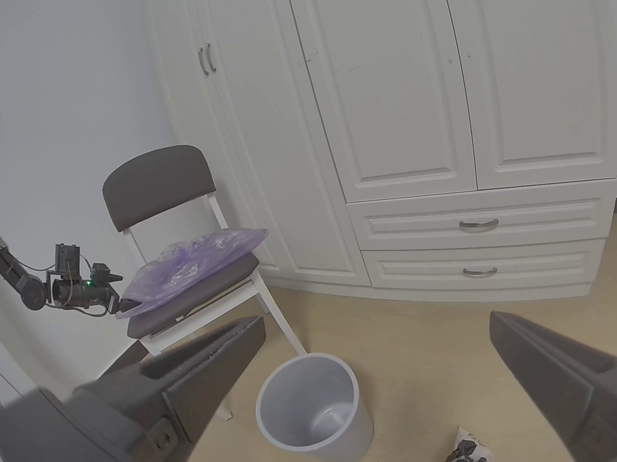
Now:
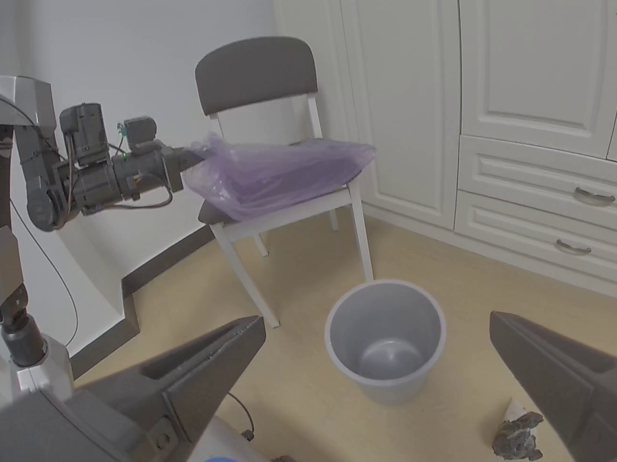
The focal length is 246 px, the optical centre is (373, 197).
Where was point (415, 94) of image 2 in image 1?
[299, 176]
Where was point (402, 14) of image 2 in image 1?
[271, 108]
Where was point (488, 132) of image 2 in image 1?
[368, 196]
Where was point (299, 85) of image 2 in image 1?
[196, 189]
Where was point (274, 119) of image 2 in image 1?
[190, 215]
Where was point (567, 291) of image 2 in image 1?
[491, 310]
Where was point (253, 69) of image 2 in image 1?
[153, 182]
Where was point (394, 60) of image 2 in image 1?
[275, 150]
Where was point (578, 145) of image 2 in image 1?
[448, 186]
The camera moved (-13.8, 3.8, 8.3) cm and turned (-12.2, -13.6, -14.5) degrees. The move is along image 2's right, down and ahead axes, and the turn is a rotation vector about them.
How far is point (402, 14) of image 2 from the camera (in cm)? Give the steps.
Match in image 1: (271, 108)
Lens distortion: too large to triangulate
Estimated depth ≈ 59.7 cm
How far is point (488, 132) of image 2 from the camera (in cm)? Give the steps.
Match in image 1: (368, 196)
Lens distortion: too large to triangulate
Estimated depth ≈ 62.9 cm
